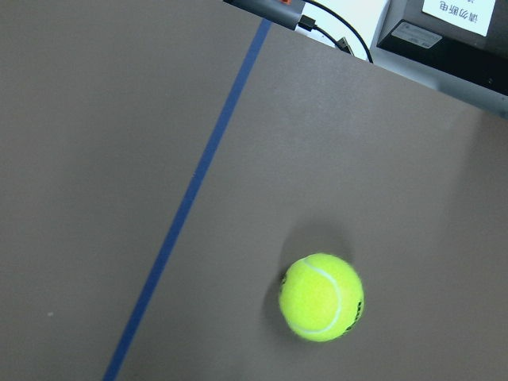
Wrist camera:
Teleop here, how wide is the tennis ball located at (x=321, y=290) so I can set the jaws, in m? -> Approx. 0.069 meters.
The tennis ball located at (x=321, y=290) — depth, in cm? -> Approx. 28.9 centimeters.
